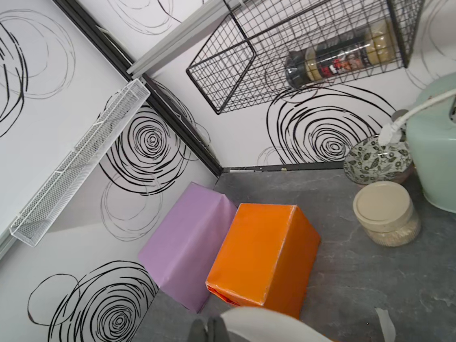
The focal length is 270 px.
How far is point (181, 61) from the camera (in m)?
0.713
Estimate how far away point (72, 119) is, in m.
0.719
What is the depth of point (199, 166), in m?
0.968
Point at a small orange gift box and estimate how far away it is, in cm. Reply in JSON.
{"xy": [259, 275], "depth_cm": 45.6}
